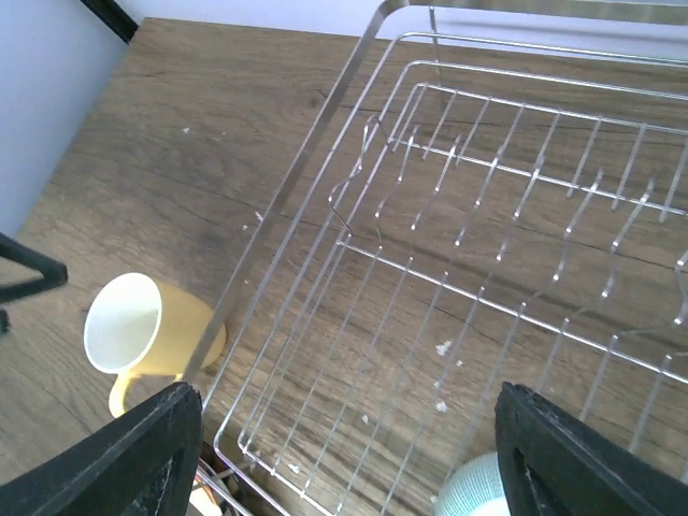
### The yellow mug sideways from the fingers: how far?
18.4 centimetres to the left.

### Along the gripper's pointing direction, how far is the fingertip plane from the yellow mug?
24.3 centimetres or so.

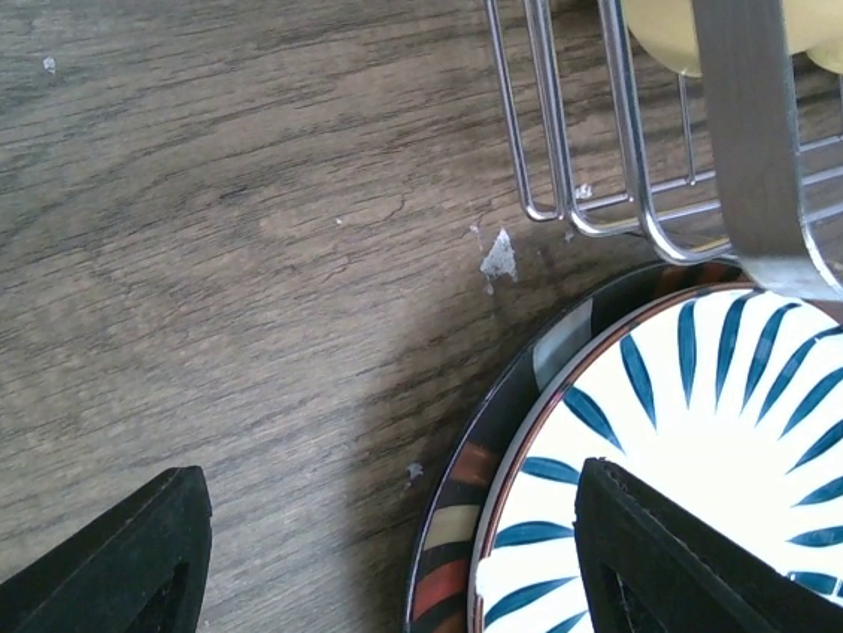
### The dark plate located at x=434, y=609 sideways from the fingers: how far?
1.3 centimetres to the right.

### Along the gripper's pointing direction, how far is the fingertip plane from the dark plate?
4.8 centimetres or so.

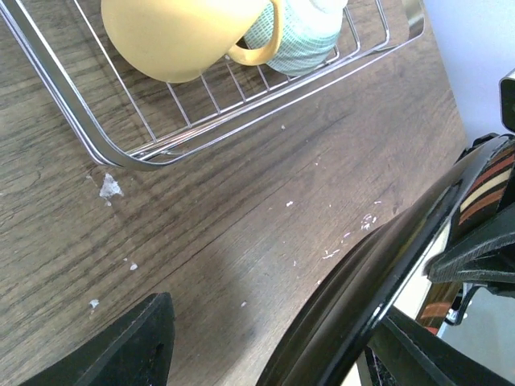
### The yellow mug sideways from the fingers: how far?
5.2 centimetres to the left.

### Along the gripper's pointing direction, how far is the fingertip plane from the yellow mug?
13.0 centimetres or so.

